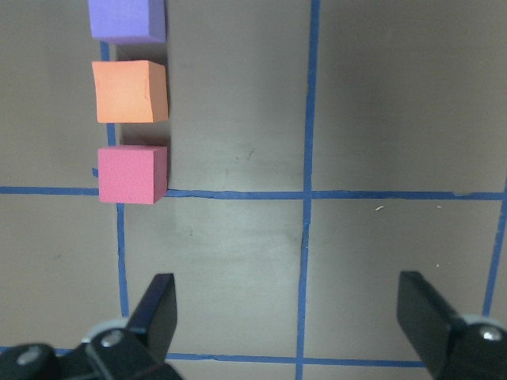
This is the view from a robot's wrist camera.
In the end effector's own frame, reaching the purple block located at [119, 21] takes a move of 6.1 inches to the left, 6.2 inches up and 9.3 inches forward.
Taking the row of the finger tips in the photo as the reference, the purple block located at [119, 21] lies above it.
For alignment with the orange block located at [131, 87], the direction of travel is left.
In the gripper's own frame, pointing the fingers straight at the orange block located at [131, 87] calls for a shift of 5.8 inches to the left and 3.7 inches up.
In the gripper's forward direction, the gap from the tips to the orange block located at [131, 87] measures 9.4 inches.
